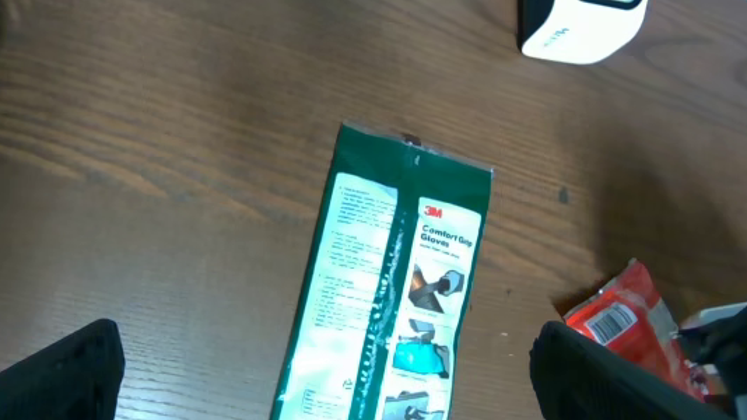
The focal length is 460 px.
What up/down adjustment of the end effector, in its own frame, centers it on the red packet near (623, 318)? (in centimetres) It's 20.0 cm down in the gripper's frame.
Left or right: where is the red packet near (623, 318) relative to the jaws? I'd say right.
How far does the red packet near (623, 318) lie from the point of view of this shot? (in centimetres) It's about 38.6 cm away.
